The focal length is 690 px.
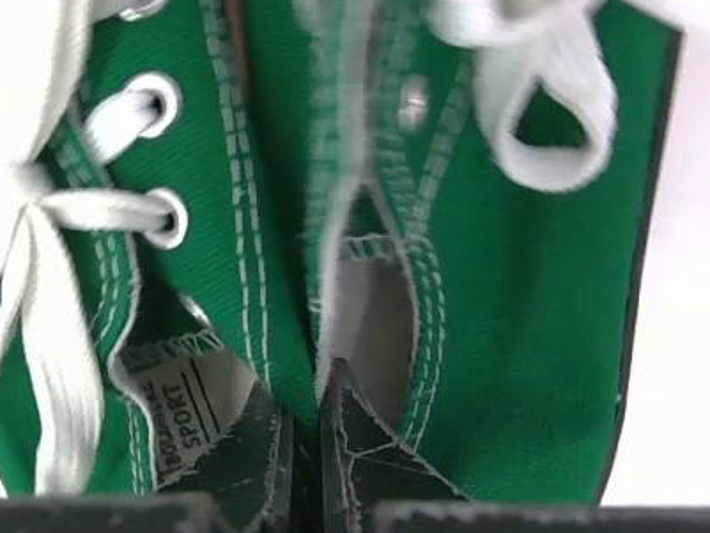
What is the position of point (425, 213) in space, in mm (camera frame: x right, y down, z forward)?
(13, -10, 133)

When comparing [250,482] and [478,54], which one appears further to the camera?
[478,54]

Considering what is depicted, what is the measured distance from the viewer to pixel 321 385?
0.119 m

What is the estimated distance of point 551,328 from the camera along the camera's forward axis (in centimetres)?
15.3

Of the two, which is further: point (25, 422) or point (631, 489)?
point (631, 489)

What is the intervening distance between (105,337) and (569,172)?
0.291 feet

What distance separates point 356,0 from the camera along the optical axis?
11.0 centimetres

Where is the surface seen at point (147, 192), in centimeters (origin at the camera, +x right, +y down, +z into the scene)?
(-3.4, -1.2, 11.3)

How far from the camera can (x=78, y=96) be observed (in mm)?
109

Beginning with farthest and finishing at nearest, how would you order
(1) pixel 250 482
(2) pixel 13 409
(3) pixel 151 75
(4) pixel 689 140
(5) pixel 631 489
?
1. (5) pixel 631 489
2. (4) pixel 689 140
3. (2) pixel 13 409
4. (3) pixel 151 75
5. (1) pixel 250 482

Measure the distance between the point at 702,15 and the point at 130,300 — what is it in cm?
11.2

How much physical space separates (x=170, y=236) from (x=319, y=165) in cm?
2.8

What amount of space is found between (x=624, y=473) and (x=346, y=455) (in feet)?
0.429

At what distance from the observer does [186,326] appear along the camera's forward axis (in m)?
0.136

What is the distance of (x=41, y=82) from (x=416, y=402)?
0.311 ft

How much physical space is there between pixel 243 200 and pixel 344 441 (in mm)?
43

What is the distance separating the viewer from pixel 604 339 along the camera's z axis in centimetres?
15.7

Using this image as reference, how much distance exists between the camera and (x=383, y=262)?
14.6 cm

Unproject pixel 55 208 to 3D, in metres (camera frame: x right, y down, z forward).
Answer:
(-0.049, -0.010, 0.111)

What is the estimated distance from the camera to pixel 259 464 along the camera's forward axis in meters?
0.087

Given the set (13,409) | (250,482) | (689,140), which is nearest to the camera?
(250,482)

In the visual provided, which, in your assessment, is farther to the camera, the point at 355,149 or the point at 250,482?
the point at 355,149

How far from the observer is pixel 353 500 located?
7.5 centimetres
